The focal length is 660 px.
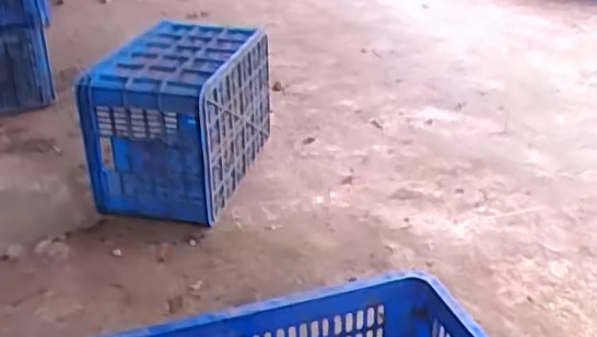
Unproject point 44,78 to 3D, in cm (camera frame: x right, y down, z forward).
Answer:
(-84.8, -30.1, 221.0)

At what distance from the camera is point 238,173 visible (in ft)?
5.675

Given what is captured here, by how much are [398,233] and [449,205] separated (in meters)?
0.177

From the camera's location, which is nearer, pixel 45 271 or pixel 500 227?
pixel 45 271

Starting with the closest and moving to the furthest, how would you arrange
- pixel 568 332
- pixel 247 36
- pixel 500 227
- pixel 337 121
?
pixel 568 332
pixel 500 227
pixel 247 36
pixel 337 121

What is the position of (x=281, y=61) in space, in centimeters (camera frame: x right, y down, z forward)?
(-6.7, -42.0, 262.2)

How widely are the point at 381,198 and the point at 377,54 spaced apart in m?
1.130

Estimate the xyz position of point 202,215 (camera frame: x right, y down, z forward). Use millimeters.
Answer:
(-232, 113, 1608)

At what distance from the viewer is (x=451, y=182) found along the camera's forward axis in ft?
5.880

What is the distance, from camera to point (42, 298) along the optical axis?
52.94 inches

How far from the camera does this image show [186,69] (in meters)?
1.592

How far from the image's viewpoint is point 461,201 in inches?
66.02

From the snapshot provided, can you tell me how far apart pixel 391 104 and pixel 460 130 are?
267mm

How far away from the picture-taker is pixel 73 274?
4.799ft

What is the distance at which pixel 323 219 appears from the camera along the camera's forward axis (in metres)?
1.638

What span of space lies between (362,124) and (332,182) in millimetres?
358

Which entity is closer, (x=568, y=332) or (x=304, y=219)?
(x=568, y=332)

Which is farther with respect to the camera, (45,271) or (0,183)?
(0,183)

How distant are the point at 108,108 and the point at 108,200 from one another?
253mm

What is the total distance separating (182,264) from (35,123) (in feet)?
3.335

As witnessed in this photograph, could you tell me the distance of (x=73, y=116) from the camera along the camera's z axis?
2.272 m

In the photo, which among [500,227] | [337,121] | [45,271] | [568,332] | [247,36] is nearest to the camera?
[568,332]

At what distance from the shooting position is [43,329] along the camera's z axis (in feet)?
4.241
